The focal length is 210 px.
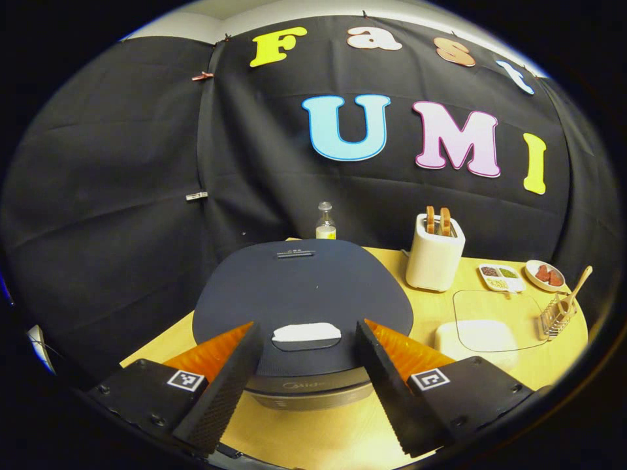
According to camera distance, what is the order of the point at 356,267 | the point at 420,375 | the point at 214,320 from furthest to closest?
the point at 356,267 → the point at 214,320 → the point at 420,375

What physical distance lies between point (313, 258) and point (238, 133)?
821 mm

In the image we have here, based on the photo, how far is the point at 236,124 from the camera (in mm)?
764

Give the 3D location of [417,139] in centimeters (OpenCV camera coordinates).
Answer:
(36.9, -38.7, 60.5)

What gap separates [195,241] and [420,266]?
0.884m

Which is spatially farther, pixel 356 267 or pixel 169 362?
pixel 356 267

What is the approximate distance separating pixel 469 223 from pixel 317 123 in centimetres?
72.0

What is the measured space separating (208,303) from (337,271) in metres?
0.144

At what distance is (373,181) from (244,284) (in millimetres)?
635

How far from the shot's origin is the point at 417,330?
1.110ft

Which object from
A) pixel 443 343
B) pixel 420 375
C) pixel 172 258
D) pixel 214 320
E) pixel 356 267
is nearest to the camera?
pixel 420 375

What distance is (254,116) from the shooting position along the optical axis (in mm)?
740

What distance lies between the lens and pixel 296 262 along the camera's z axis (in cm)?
25.1

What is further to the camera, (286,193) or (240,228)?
(240,228)

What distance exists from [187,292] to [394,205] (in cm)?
96.1

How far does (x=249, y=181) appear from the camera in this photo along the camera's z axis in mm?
831

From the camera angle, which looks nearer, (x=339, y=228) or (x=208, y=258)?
(x=339, y=228)

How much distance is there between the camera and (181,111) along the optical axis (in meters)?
0.627

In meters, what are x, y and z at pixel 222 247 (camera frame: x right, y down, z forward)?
(-0.423, 0.062, 0.904)

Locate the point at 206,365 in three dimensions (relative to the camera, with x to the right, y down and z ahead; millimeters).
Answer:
(-55, 77, 78)

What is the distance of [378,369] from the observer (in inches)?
3.41

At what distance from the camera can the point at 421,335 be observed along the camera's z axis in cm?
32.4

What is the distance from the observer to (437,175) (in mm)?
620
